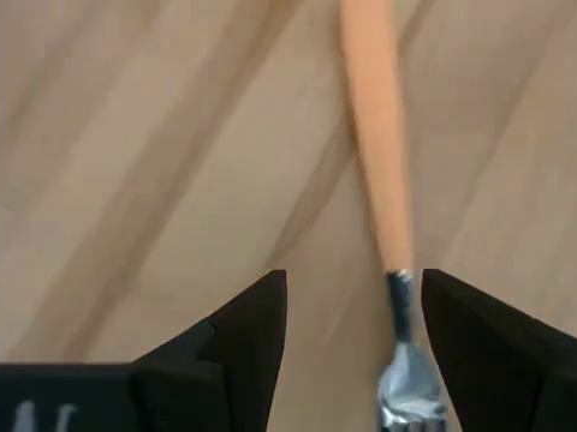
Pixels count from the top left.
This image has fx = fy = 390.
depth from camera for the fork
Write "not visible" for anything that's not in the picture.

It's about 137 millimetres away.

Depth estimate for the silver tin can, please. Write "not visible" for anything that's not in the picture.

not visible

